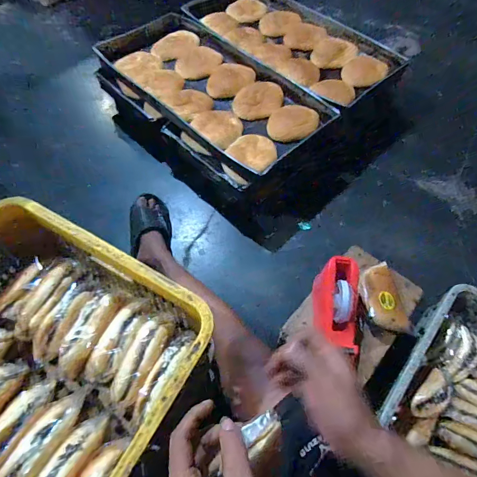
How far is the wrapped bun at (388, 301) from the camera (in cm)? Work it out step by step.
Endpoints: (381, 262), (408, 333)
Physical span ≈ 15.9 cm
Span in the image = √((408 - 381)² + (333 - 262)²) = 76 px
Focal length ≈ 350 px
Depth = focal length · physical span / span in the image = 350 · 15.9 / 76 = 73.2 cm
